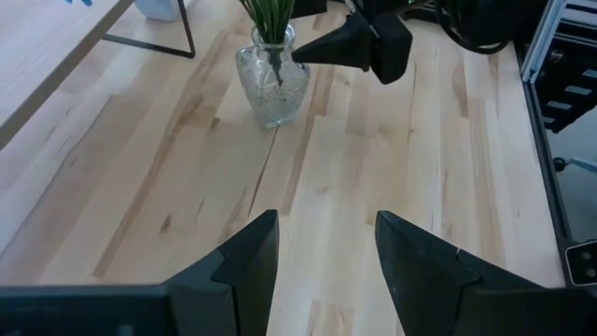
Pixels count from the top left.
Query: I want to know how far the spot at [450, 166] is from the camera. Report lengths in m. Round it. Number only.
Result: 0.40
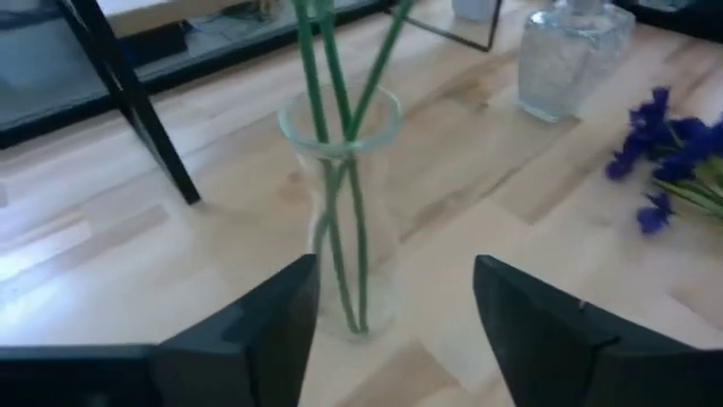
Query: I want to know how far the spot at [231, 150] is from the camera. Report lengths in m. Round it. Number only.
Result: 0.36
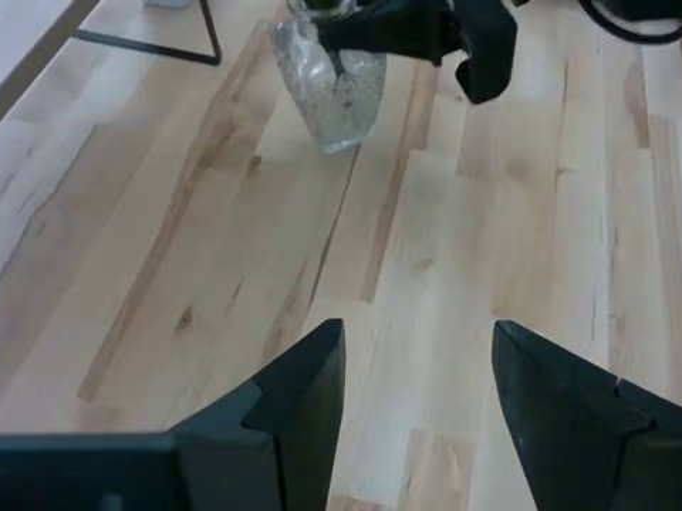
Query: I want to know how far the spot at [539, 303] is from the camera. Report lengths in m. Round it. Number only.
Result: 0.34
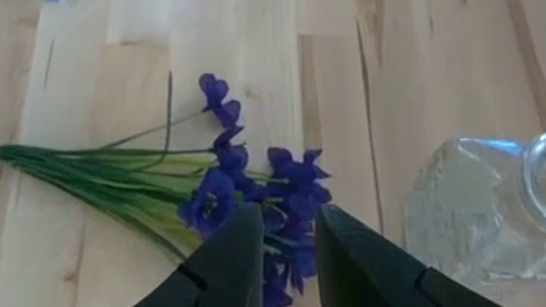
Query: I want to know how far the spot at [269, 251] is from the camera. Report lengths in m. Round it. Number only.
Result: 0.28
